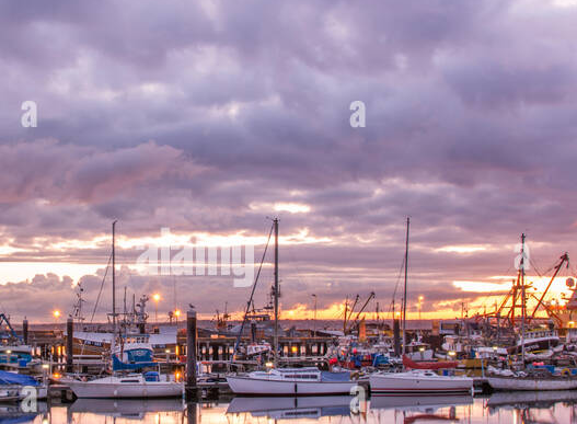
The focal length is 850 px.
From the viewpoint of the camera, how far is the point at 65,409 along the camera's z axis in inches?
1880

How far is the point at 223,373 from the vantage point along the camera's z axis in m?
68.3

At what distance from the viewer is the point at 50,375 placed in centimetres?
5564

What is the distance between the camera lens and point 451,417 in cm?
4420

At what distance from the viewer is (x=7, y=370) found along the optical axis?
181 ft

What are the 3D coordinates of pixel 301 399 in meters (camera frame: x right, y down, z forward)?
(0.83, 12.33, 55.32)

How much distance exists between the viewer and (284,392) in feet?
180

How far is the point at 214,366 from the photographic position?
71.5 metres

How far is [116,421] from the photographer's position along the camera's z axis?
1604 inches

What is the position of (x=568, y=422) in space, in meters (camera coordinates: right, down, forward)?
(13.44, 10.26, 42.03)

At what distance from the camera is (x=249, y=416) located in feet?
144
